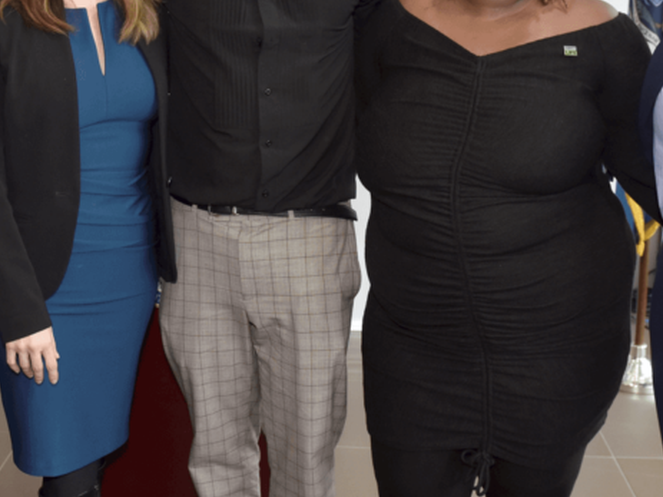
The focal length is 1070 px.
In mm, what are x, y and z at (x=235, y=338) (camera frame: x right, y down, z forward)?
(-202, 189, 2241)

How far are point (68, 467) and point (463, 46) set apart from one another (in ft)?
3.71

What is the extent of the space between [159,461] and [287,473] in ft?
1.66

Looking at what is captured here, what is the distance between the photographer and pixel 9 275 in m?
1.95

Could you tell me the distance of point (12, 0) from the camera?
1.93 meters

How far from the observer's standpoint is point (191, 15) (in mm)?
2138

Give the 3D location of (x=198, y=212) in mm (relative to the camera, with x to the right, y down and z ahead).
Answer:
(-274, -73, 2185)

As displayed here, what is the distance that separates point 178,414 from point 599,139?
122 centimetres

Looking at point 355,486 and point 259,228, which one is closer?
point 259,228

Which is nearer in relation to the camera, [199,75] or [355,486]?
[199,75]

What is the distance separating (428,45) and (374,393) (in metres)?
0.73

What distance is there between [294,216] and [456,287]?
1.15 feet

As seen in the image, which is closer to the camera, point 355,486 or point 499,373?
point 499,373

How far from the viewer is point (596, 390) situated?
2.19 m

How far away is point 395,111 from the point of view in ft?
6.89

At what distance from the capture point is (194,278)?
7.22 ft

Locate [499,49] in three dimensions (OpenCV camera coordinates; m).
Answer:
(0.31, -0.37, 2.05)

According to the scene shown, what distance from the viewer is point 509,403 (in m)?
2.16

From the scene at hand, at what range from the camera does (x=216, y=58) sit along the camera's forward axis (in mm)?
2119

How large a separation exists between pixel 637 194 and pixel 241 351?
0.85 meters

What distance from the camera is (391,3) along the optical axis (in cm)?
218
